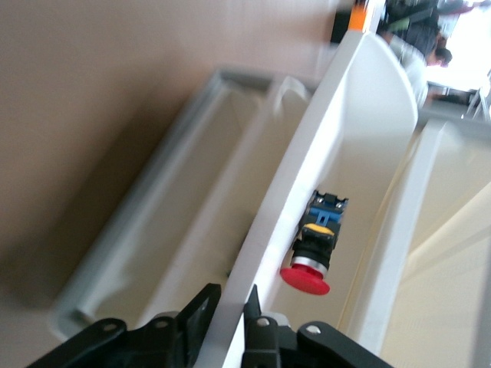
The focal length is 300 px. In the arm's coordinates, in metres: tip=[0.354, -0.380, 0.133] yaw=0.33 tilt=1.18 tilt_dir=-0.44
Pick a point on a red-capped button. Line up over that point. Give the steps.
Red-capped button: at (305, 279)
Where the gripper would land: (63, 207)
Offset right in the image ≈ 0.051 m
Offset up in the image ≈ -0.034 m
Image right, in the arm's axes = (cos(yaw), sin(yaw)) = (cos(0.33), sin(0.33)) = (0.946, 0.324)
Image up, in the arm's axes = (-sin(yaw), cos(yaw)) = (-0.324, 0.946)
Move = offset right × image right + offset up × image up = 0.051 × (0.946, 0.324) + (-0.034) × (-0.324, 0.946) = (0.059, -0.016) m
New position = tip + move = (0.354, -0.380) + (0.059, -0.016) = (0.413, -0.396) m
Length of the move = √(0.059² + (-0.016)²) = 0.061 m
Lined up already (within 0.02 m)? 0.061 ≥ 0.02, so no
